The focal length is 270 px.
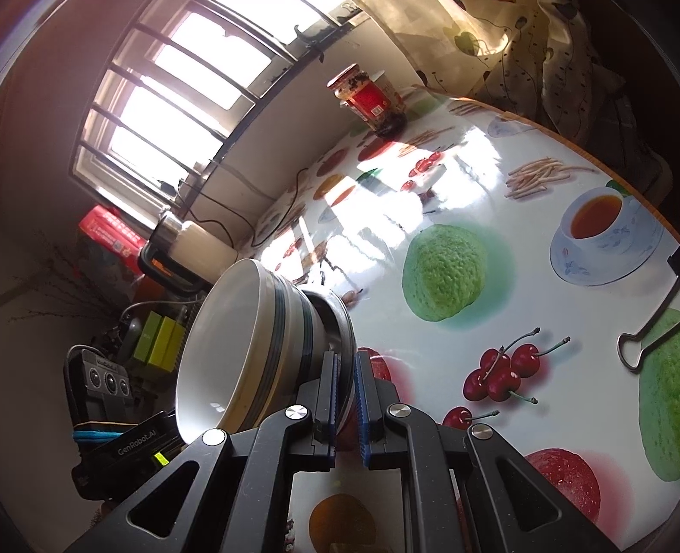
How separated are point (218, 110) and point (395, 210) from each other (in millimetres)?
668

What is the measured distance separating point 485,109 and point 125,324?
933 mm

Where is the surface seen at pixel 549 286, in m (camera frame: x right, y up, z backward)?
(0.124, -0.004, -0.121)

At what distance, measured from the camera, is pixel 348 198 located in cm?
37.7

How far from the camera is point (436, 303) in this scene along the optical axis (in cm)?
18.1

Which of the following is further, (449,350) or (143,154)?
(143,154)

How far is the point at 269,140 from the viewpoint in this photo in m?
0.615

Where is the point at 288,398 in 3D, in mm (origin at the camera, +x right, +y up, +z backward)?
(-22, -51, -102)

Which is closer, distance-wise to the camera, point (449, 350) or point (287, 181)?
point (449, 350)

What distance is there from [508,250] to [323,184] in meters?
0.402

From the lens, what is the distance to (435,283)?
0.191 m

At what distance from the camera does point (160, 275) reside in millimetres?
482

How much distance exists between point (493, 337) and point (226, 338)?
0.172 meters

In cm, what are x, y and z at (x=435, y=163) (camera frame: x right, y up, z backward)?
(10.7, 13.0, -26.9)

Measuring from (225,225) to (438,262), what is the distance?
73.0 centimetres

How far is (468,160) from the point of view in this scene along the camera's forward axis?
0.228 m

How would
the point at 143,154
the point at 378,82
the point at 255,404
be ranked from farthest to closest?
the point at 143,154
the point at 378,82
the point at 255,404

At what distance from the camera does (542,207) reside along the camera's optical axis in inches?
5.73

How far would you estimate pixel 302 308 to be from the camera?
122mm

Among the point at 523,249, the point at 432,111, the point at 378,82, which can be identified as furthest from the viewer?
the point at 378,82

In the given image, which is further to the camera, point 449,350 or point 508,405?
point 449,350

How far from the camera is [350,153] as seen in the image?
19.58 inches

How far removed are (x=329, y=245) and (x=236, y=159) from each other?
49.4cm
